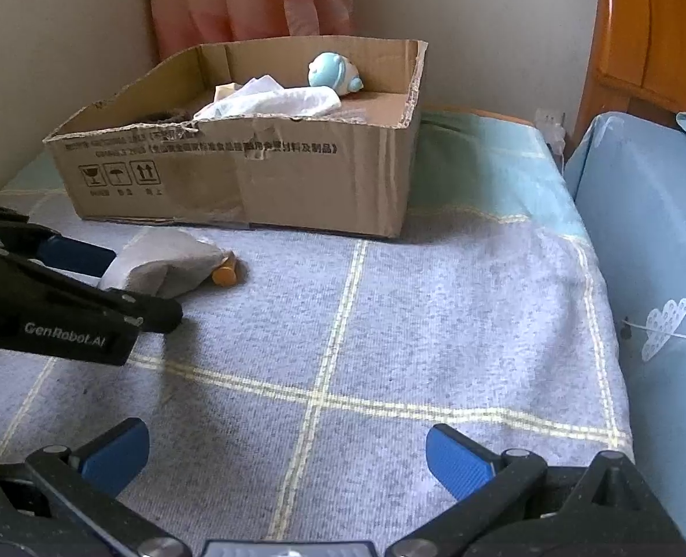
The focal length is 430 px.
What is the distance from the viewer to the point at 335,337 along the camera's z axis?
217mm

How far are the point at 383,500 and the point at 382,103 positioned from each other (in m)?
0.368

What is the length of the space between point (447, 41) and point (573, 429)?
107.9 centimetres

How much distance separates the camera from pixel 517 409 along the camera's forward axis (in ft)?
0.589

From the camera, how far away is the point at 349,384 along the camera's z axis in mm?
197

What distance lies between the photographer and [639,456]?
500mm

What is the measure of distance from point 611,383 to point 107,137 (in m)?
0.335

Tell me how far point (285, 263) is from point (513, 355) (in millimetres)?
141

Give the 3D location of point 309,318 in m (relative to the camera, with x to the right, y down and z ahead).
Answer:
(-0.018, 0.021, 0.227)

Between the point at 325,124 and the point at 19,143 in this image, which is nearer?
the point at 325,124

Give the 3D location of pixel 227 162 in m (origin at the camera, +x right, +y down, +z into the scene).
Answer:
(-0.068, -0.071, 0.245)

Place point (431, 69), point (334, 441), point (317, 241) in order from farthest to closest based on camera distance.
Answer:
1. point (431, 69)
2. point (317, 241)
3. point (334, 441)

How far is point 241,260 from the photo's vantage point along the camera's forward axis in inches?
10.25

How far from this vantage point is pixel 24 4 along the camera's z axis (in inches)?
13.87

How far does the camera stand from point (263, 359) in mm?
207

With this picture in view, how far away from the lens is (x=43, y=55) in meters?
0.415

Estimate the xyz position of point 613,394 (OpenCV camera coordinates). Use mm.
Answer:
(146, 56, 190)

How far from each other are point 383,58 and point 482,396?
36.1 centimetres

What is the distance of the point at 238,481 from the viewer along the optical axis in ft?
0.529

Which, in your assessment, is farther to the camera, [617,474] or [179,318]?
[179,318]

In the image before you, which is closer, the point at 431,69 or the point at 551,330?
the point at 551,330

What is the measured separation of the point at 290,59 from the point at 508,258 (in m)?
0.322

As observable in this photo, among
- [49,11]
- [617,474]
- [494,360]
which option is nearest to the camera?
[617,474]
